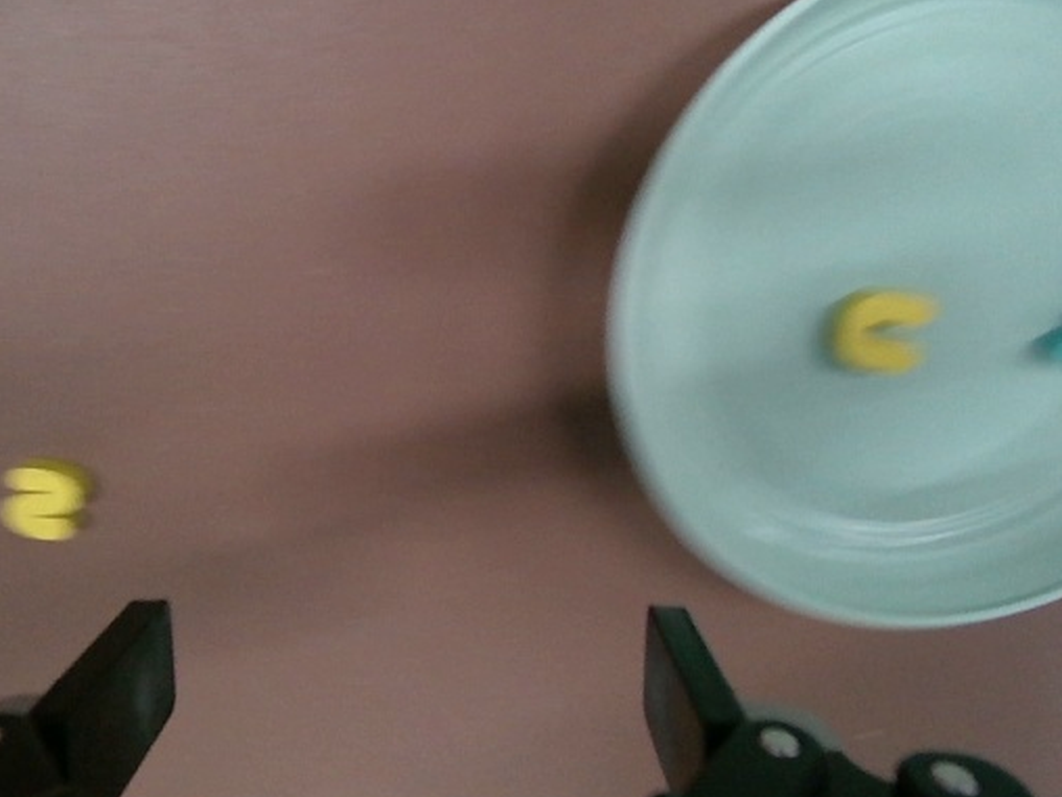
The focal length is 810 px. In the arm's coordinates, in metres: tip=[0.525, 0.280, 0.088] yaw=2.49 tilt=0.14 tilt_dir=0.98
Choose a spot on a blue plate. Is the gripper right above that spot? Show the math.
Blue plate: pixel (920, 132)
Spot straight below the gripper: (429, 443)
Offset right in the image ≈ 0.140 m
Offset up in the image ≈ 0.094 m
Image right, in the arm's axes = (cos(yaw), sin(yaw)) = (cos(2.49), sin(2.49)) = (-0.795, 0.606)
Image up, in the arm's axes = (-sin(yaw), cos(yaw)) = (-0.606, -0.795)
Move = offset right · image right + offset up · image up = 0.140 · (-0.795, 0.606) + 0.094 · (-0.606, -0.795) = (-0.168, 0.010) m
New position = tip + move = (0.525, 0.280) + (-0.168, 0.010) = (0.357, 0.290) m
Distance to move = √((-0.168)² + 0.010²) = 0.168 m
Lined up (within 0.02 m)? 0.168 ≥ 0.02, so no
